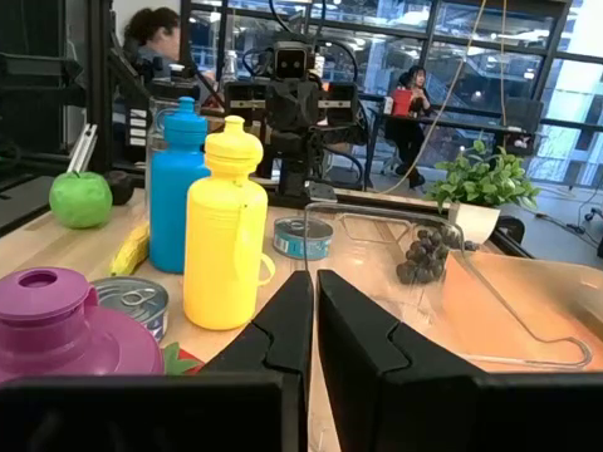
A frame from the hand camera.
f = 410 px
Query: Which half of a mirrored copy of this photo contains the purple bottle at (52,334), left or right?
Result: right
Query: If the purple bottle at (52,334) were pushed to the right in the image, would it end up nearer the photo's centre?
Result: yes
